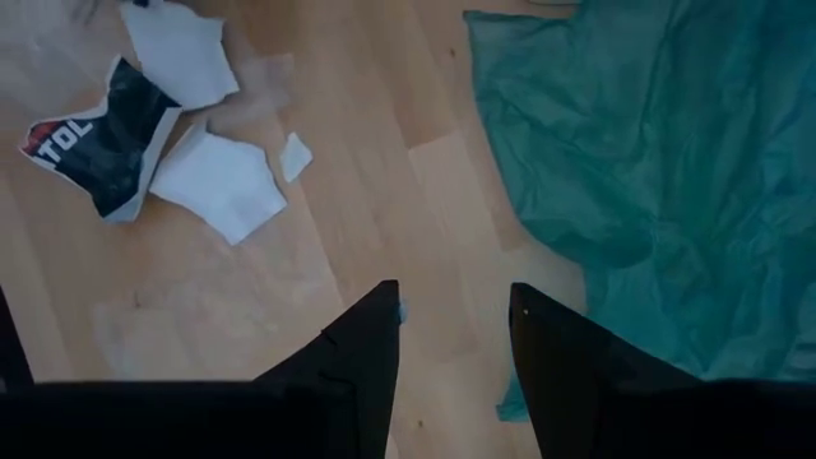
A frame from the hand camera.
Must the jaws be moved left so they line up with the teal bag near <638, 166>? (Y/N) N
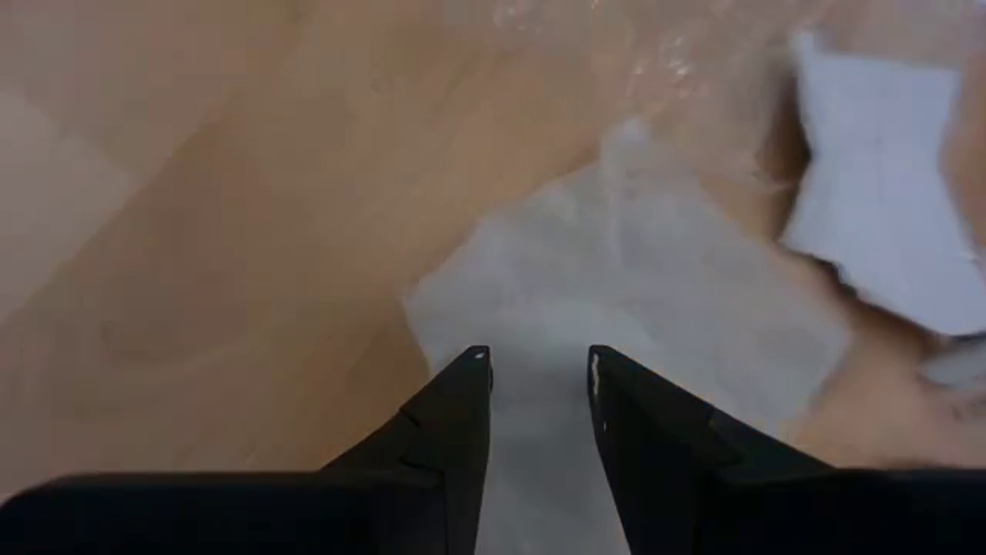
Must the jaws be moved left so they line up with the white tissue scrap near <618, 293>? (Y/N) N
